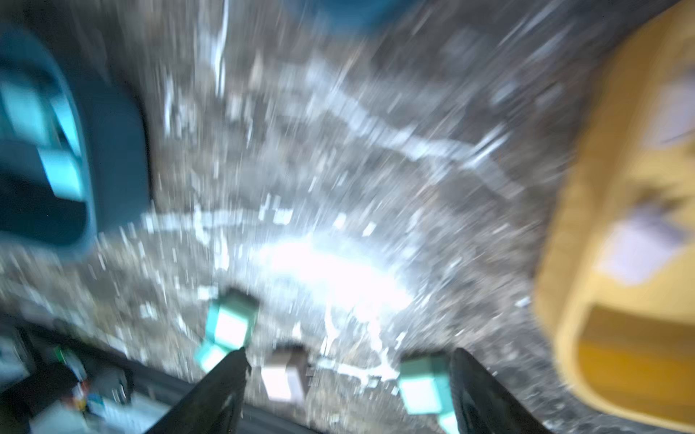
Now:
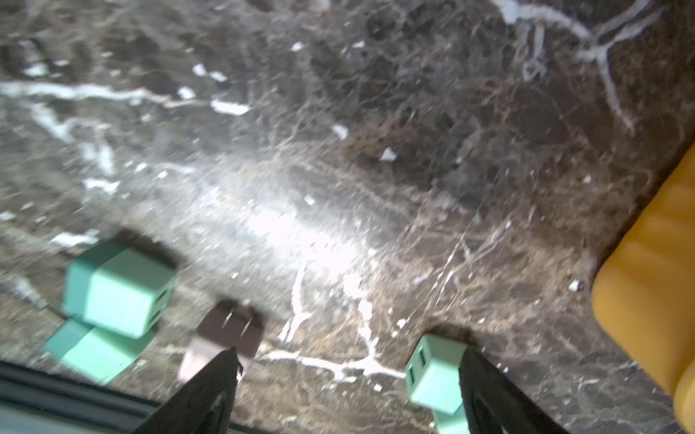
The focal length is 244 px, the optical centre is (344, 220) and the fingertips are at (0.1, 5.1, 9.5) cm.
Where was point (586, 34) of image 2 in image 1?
[461, 156]
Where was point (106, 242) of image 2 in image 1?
[223, 296]
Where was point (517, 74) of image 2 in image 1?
[428, 182]
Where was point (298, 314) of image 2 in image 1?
[330, 334]
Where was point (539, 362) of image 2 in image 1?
[519, 368]
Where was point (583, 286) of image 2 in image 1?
[530, 302]
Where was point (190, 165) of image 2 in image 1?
[264, 249]
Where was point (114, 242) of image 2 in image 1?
[227, 295]
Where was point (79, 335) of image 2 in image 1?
[210, 349]
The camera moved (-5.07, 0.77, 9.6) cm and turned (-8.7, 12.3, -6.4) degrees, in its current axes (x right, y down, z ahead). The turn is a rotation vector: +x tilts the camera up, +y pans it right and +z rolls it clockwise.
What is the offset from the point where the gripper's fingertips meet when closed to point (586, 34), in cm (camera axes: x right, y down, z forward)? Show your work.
Same point in image 1: (461, 156)
Lens distortion: small
With the camera's turn undone = (461, 156) rotated by (8.7, -12.3, 6.4) degrees = (414, 132)
Parallax in x = 414 - 586 = -172 px
Pixels from centre = 414 - 344 = 70 px
Depth = (focal length · move right - pixels from centre · move ahead) / parallax = (244 · (-5.07) - 70 · 9.6) / (-172) = (-1237.08 - 672) / (-172) = -1909.08 / (-172) = 11.1 cm
Right of the camera ≈ 11.1 cm
Down from the camera ≈ -7.9 cm
From the fingertips = (right, down, depth) - fingertips = (11.1, -7.9, 11.1) - (0.1, 5.1, 9.5) = (11.0, -13.0, 1.6) cm
Between the fingers? no
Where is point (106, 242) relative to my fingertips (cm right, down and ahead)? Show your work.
Same point in image 1: (223, 296)
Lens distortion: small
With the camera's turn undone = (223, 296) rotated by (8.7, -12.3, 6.4) degrees = (148, 246)
Parallax in x = 148 - 106 = 42 px
Pixels from centre = 148 - 344 = -196 px
Depth = (focal length · move right - pixels from centre · move ahead) / parallax = (244 · (-5.07) - (-196) · 9.6) / 42 = (-1237.08 - (-1881.6)) / 42 = 644.52 / 42 = 15.3 cm
Right of the camera = (x - centre x) · depth / focal length = (106 - 344) · 15.3 / 244 = -14.9 cm
Down from the camera = (y - centre y) · depth / focal length = (242 - 220) · 15.3 / 244 = 1.4 cm
From the fingertips = (right, down, depth) - fingertips = (-14.9, 1.4, 15.3) - (0.1, 5.1, 9.5) = (-15.0, -3.7, 5.8) cm
Between the fingers? no
